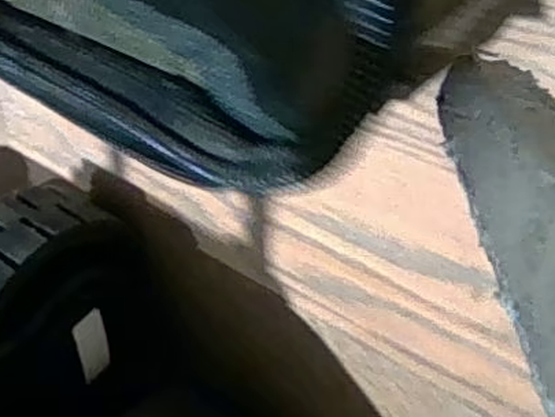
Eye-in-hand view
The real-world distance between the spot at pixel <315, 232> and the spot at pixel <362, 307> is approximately 42mm.
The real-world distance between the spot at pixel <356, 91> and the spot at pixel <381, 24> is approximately 14mm.
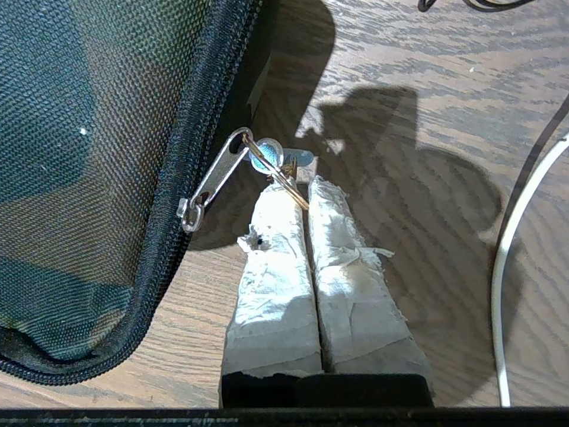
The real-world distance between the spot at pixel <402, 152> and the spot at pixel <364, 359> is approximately 232mm.
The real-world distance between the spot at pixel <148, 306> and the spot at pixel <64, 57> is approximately 84mm.
